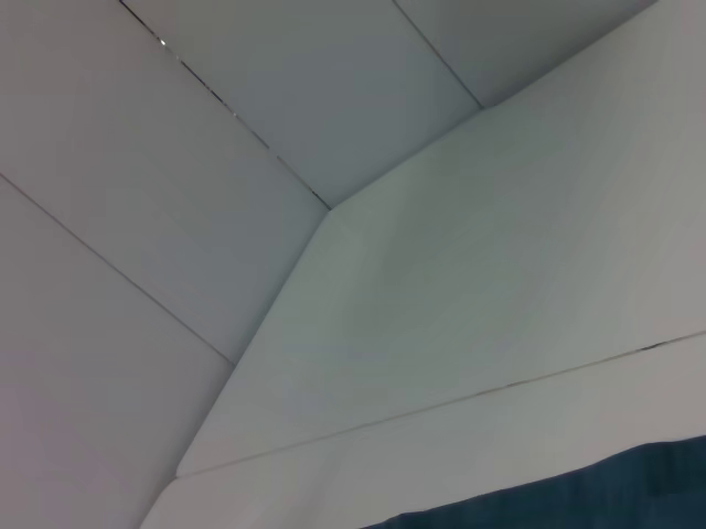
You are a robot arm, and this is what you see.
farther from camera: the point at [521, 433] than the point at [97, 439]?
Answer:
No
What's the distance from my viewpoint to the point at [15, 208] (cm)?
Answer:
About 87.1 centimeters
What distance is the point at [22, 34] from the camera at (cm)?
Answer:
About 94.3 centimeters
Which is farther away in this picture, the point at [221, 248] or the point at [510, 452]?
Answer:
The point at [221, 248]
